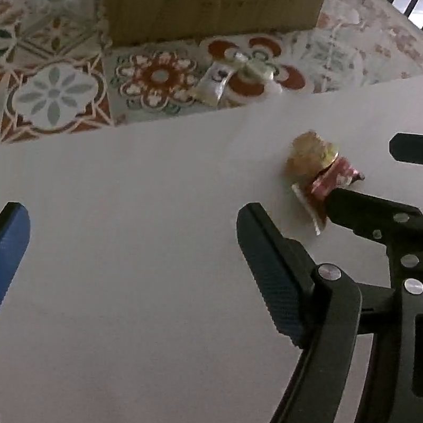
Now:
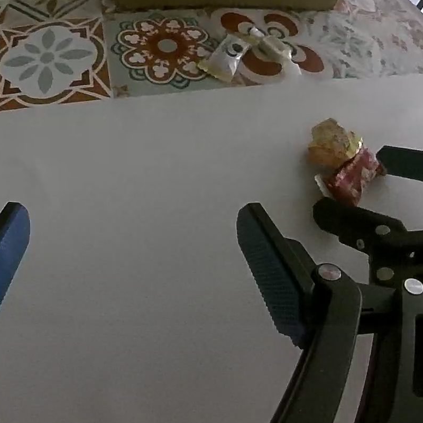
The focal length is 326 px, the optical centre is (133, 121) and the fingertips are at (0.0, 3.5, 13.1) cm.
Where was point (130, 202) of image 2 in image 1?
[130, 215]
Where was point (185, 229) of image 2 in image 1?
[180, 236]
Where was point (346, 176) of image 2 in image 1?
[321, 183]
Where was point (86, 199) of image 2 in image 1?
[92, 213]
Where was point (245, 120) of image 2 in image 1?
[230, 139]
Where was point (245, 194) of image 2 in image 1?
[235, 203]
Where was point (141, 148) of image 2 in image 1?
[139, 168]
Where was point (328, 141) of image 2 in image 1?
[305, 152]
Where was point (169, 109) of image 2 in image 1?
[164, 132]
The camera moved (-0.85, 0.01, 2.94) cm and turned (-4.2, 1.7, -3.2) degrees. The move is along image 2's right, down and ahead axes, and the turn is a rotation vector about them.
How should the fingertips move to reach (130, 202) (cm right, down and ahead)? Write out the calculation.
Match in image 1: (130, 215)
Lens distortion: small
Without the rotation = (130, 215) rotated by (4.2, -1.7, 3.2) degrees = (116, 189)
Disparity in x = 116 - 130 = -14 px
Pixels from centre = 116 - 133 = -17 px
Depth = (focal length · move right - pixels from centre · move ahead) / disparity = (326 · (-0.85) - (-17) · 2.94) / (-14) = (-277.1 - (-49.98)) / (-14) = -227.12 / (-14) = 16.2 cm
Right of the camera = (x - centre x) · depth / focal length = (130 - 133) · 16.2 / 326 = -0.1 cm
Down from the camera = (y - centre y) · depth / focal length = (202 - 121) · 16.2 / 326 = 4.0 cm
From the fingertips = (right, down, depth) - fingertips = (-0.1, 4.0, 16.2) - (0.0, 3.5, 13.1) = (-0.1, 0.5, 3.1) cm
If I closed now, would that point be between the fingertips? no
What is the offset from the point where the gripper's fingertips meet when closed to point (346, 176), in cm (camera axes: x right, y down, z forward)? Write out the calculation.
Match in image 1: (321, 183)
Lens distortion: too large to triangulate
Depth ≈ 14.7 cm
Right of the camera ≈ 11.5 cm
Down from the camera ≈ 3.0 cm
From the fingertips = (right, down, depth) - fingertips = (11.5, 3.0, 14.7) - (0.0, 3.5, 13.1) = (11.5, -0.5, 1.6) cm
If I closed now, would that point be between the fingertips? no
